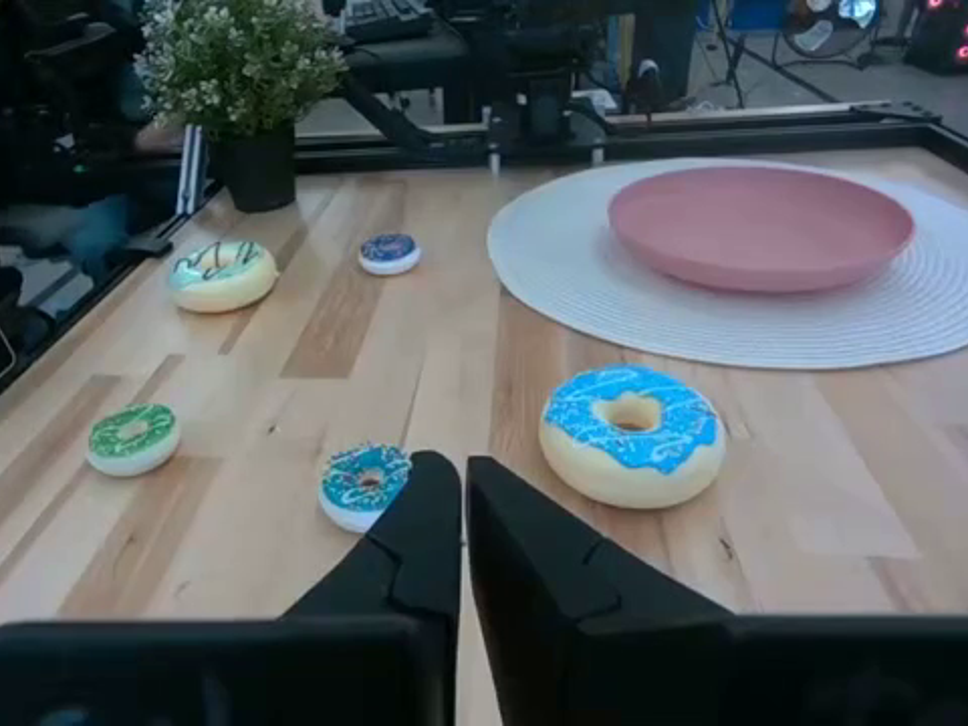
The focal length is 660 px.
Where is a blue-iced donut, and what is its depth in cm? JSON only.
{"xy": [603, 436], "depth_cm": 29.0}
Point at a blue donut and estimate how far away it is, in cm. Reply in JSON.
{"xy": [662, 446], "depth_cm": 28.3}
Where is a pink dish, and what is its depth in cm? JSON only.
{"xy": [739, 228], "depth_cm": 49.1}
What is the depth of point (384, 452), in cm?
31.6
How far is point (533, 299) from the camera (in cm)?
45.4
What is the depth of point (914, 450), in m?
0.305
